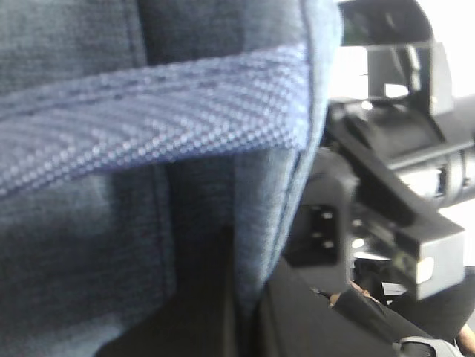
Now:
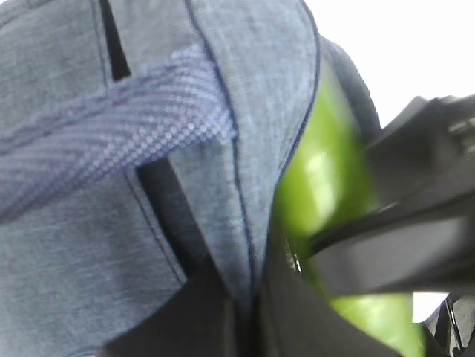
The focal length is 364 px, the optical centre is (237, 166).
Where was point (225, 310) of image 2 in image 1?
on the gripper
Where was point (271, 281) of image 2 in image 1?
on the gripper
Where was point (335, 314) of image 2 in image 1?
on the gripper
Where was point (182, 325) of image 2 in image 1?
on the gripper
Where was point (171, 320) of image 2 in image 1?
on the gripper
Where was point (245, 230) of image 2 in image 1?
moved
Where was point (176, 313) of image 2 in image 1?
on the gripper
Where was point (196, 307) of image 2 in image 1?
on the gripper
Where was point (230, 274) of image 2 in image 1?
on the gripper
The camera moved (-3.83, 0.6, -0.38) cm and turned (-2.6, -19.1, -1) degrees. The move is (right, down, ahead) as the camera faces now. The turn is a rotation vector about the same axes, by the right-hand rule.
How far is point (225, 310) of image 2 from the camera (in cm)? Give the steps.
In image 1: it moves with the camera, so can't triangulate
Depth ≈ 7.2 cm
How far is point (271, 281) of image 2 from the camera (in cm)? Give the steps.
In image 1: it moves with the camera, so can't triangulate
Depth ≈ 8.4 cm
